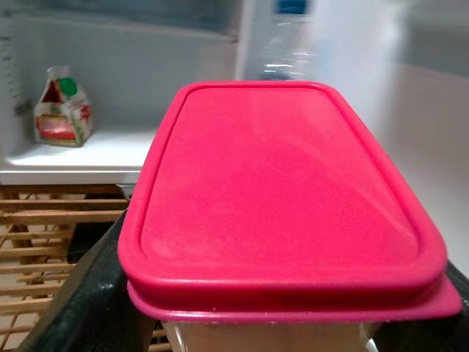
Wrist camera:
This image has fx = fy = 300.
- Report the longest visible dimension of the small carton near (62,114). Roughly is fine.
- ~12 cm
- dist the red lid near (283,194) to the small carton near (62,114)? Roughly is fine.
- ~50 cm
- Work out how far the red lid near (283,194) is from the camera's viewpoint. Roughly is fine.
- ~6 cm
